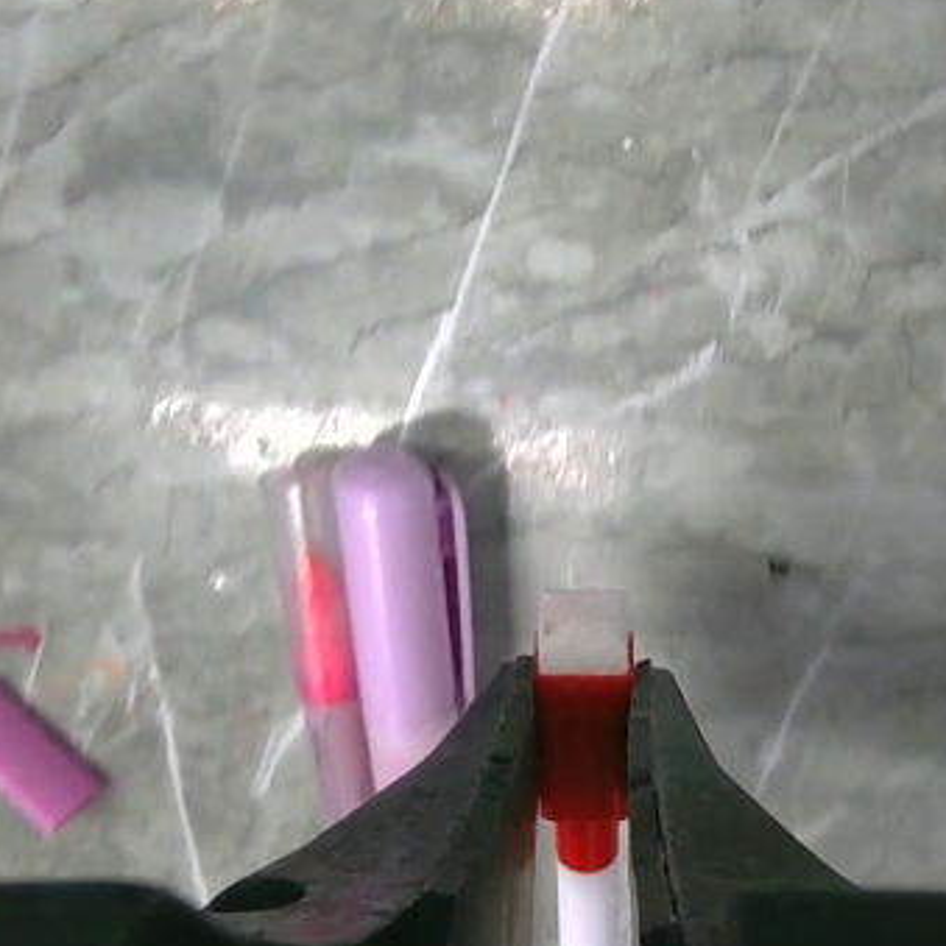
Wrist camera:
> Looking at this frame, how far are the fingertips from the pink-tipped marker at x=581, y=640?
14 millimetres
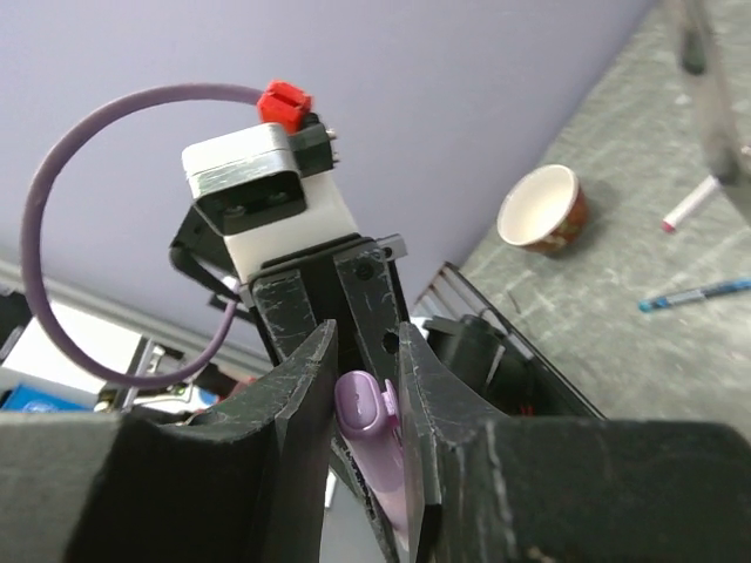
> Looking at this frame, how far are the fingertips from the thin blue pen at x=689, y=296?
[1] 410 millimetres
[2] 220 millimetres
[1] 410 millimetres
